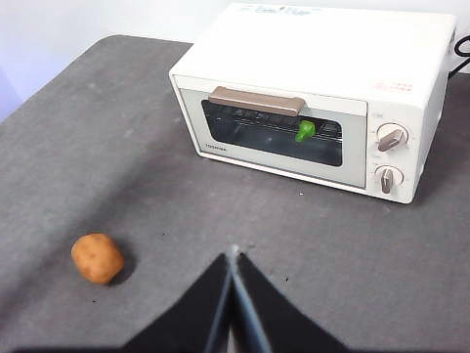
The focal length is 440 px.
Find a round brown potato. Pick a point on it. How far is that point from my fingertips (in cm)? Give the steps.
Where the fingertips would meet: pixel (233, 263), depth: about 13.4 cm
Round brown potato: pixel (99, 260), depth: about 62.4 cm
Ahead = object depth - fingertip depth = 62.4 - 13.4 = 49.0 cm
Right of the fingertips: about -19.0 cm
Down from the fingertips: about 9.1 cm
Straight-line distance = sqrt(ahead^2 + right^2 + down^2) = sqrt(49.0^2 + (-19.0)^2 + 9.1^2) = 53.3 cm
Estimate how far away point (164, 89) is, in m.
0.979
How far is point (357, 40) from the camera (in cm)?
61.1
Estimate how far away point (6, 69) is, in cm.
162.6
